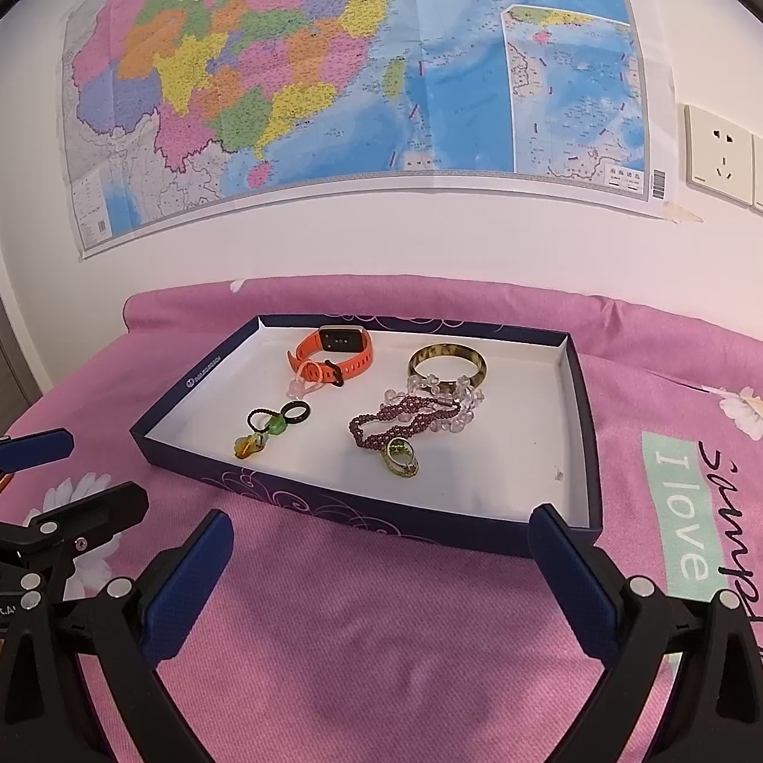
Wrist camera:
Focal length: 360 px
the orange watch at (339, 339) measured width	70 mm.
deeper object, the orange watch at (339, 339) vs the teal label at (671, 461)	The orange watch.
